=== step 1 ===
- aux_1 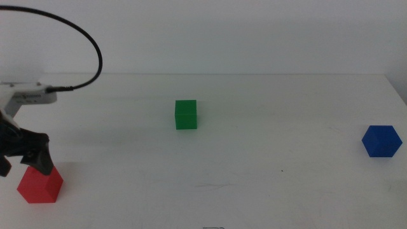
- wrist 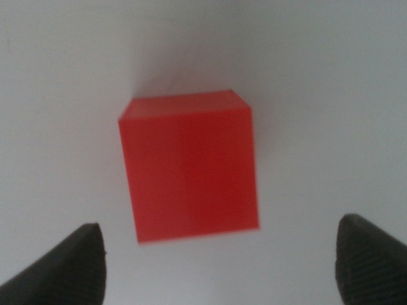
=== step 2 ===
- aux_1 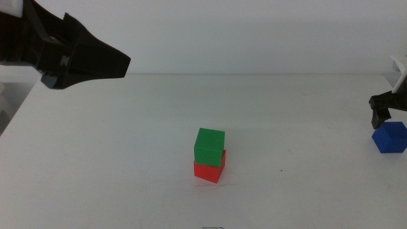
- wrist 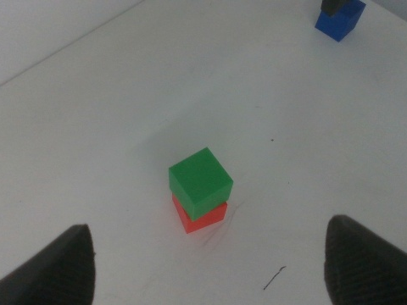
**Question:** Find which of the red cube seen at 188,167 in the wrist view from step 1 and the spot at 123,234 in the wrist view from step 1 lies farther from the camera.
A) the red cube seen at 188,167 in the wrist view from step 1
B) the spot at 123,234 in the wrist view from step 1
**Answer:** B)

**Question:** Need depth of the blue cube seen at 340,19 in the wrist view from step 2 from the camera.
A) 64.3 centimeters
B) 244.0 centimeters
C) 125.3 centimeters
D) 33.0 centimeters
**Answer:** A)

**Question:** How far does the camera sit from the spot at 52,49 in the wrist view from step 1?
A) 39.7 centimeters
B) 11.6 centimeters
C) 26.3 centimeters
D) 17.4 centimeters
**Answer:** D)

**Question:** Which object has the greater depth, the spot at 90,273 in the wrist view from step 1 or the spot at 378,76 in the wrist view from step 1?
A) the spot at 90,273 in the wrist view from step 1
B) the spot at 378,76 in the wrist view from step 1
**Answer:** B)

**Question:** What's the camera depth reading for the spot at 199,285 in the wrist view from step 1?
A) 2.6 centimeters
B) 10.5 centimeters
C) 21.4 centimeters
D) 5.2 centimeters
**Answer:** C)

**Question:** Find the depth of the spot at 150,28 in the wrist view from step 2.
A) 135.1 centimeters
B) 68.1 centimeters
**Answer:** B)

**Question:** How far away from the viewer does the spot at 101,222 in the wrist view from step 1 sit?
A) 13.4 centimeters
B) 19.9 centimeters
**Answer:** B)

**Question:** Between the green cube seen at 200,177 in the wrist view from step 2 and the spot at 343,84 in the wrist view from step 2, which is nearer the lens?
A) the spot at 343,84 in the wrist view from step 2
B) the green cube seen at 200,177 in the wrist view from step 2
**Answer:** B)

